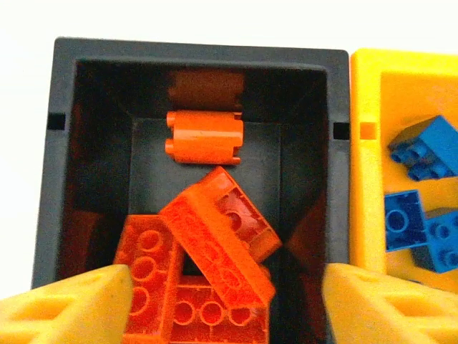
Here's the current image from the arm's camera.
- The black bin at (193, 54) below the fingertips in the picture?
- No.
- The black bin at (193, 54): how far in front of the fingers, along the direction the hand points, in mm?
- Approx. 55 mm.
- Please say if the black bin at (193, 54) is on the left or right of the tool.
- Left.
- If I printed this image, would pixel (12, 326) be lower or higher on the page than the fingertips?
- Lower.
